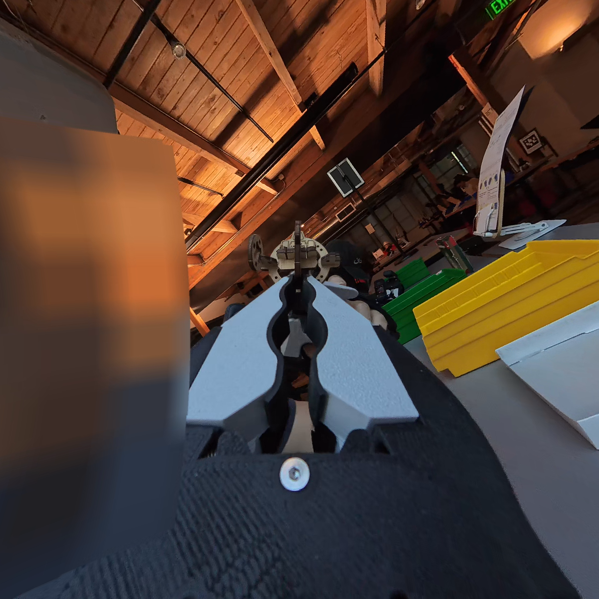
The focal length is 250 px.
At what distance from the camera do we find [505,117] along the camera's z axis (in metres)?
0.909

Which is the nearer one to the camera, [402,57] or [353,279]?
[353,279]

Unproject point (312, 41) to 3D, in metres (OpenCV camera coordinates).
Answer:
(0.152, -3.037, 2.957)

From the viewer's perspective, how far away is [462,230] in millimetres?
1706

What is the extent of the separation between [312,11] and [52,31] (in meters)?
2.379

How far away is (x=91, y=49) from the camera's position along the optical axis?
1.875 meters

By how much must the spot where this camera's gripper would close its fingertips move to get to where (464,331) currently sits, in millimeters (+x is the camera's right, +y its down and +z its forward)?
(290, 69, 287)

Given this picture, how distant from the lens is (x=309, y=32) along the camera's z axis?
2835 millimetres

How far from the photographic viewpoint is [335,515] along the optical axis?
0.147ft

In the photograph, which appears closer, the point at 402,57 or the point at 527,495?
the point at 527,495

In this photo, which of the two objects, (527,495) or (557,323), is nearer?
(527,495)

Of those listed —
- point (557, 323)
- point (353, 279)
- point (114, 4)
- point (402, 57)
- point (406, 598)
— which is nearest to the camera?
point (406, 598)

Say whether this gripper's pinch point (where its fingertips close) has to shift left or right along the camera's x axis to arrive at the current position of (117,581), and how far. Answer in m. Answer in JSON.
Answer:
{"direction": "left", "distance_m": 0.026}

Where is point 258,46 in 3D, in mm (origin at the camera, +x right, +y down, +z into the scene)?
(-423, -2629, 2610)

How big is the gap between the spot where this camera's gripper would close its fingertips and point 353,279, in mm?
793

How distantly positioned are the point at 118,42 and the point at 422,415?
307.7 centimetres

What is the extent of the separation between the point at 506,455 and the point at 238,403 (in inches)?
14.61

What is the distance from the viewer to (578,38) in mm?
4591

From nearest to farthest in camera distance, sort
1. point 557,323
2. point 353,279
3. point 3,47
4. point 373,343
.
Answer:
1. point 373,343
2. point 557,323
3. point 353,279
4. point 3,47

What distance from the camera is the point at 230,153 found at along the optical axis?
3757 mm

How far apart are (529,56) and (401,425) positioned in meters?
8.205

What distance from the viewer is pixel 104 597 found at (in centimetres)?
3.7

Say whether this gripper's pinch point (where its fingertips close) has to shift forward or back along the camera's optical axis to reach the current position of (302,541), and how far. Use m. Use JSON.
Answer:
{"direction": "back", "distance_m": 0.111}

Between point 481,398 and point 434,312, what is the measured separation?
0.900 feet

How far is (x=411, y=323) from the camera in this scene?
0.775m

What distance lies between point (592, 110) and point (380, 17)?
4918 millimetres

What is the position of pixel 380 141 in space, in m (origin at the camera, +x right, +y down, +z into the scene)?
(1.477, -2.888, 4.584)
